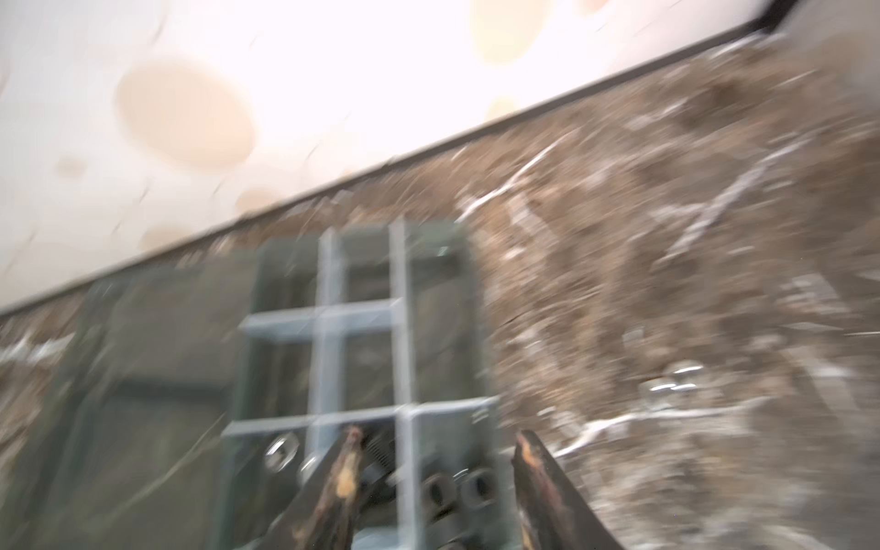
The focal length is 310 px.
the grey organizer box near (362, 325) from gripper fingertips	19.5 centimetres
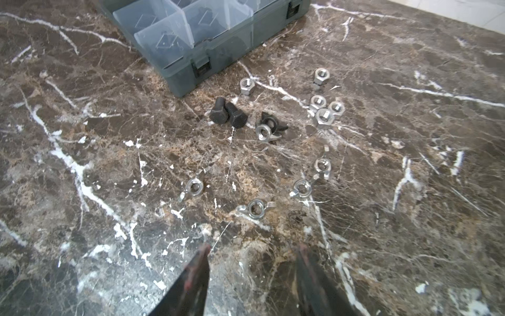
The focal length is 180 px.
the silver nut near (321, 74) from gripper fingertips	26.4 centimetres
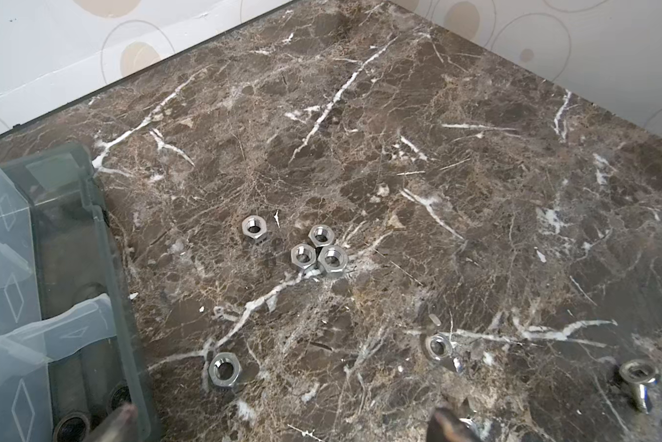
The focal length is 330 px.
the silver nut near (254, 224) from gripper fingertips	21.3 centimetres
